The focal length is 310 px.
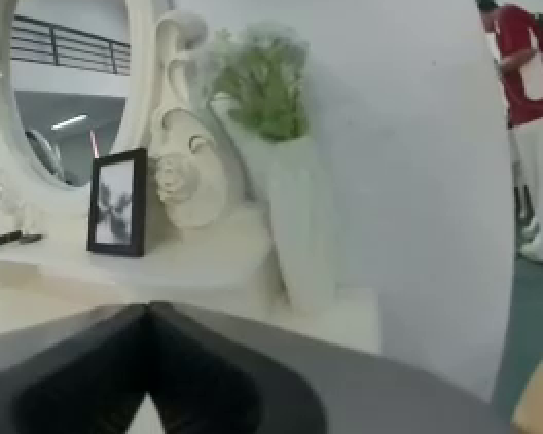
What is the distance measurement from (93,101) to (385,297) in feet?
1.878

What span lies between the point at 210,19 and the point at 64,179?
44.5 centimetres

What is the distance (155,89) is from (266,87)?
175mm

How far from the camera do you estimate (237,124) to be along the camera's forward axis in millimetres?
352

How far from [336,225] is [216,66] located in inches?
9.93

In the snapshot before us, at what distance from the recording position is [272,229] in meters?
0.388

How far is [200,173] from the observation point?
421 mm

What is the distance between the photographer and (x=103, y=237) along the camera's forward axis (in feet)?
1.350

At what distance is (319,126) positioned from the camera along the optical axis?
1.315 feet

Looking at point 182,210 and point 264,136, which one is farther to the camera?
point 182,210

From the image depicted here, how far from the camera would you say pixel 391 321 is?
0.447m

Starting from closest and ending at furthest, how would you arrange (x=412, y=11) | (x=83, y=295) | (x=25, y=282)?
(x=412, y=11), (x=83, y=295), (x=25, y=282)

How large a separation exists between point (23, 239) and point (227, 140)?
49.4 centimetres

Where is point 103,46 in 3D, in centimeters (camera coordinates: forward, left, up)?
(44.2, 28.6, 30.6)

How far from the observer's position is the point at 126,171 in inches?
15.86

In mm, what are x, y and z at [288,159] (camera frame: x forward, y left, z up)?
(353, -21, 63)

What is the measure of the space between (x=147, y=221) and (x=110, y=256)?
0.254ft

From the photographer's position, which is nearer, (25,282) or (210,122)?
(210,122)

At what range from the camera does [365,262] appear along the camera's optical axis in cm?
43.5

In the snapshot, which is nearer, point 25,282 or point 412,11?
point 412,11

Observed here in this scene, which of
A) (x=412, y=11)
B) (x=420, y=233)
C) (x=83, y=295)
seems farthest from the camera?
(x=83, y=295)

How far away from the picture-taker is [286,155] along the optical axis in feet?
1.154

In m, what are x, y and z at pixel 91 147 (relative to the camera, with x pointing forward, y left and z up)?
(0.503, 0.332, 0.124)
